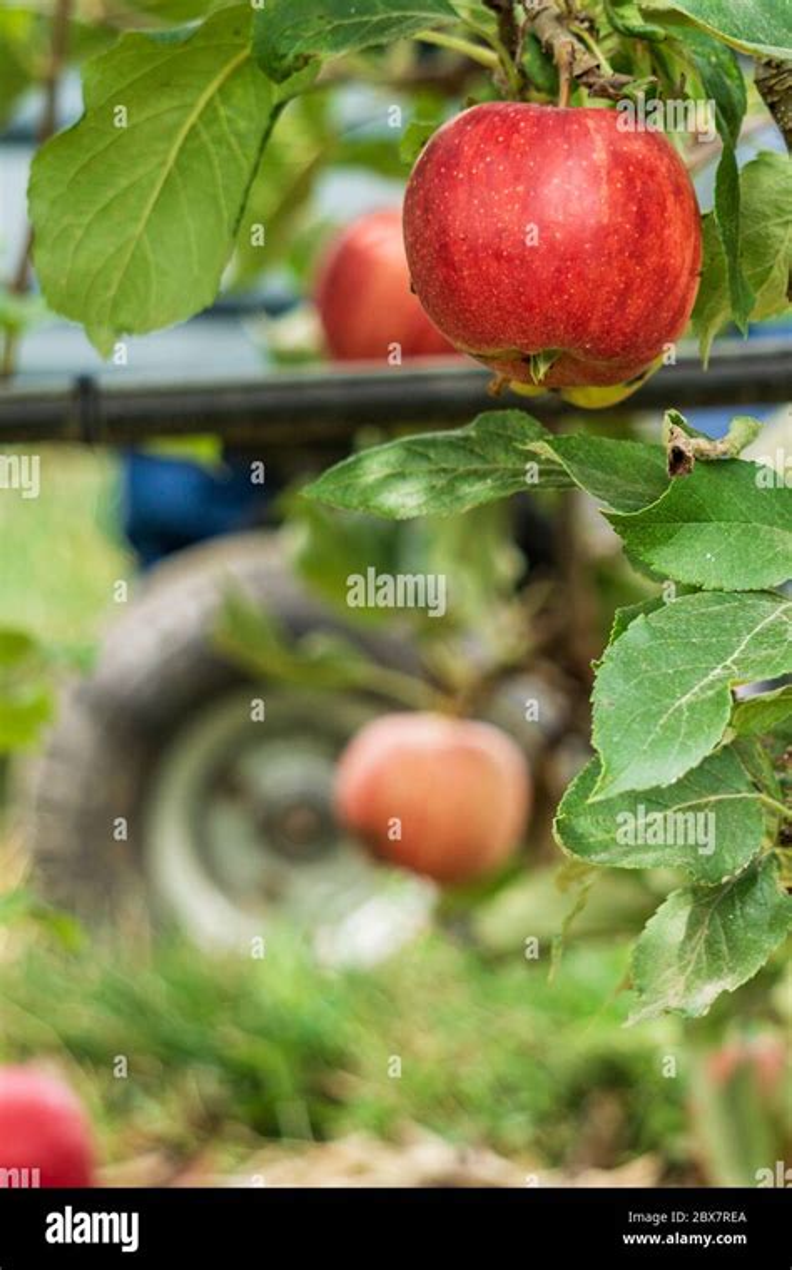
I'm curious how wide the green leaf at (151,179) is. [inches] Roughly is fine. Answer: 2 in.
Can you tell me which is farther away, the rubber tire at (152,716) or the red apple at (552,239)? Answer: The rubber tire.
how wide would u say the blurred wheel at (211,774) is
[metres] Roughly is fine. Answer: 0.36 m.
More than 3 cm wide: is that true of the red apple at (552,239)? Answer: Yes.
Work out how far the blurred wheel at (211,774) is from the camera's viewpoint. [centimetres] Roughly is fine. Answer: 253 cm.
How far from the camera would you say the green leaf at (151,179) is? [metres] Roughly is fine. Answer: 0.77 m.
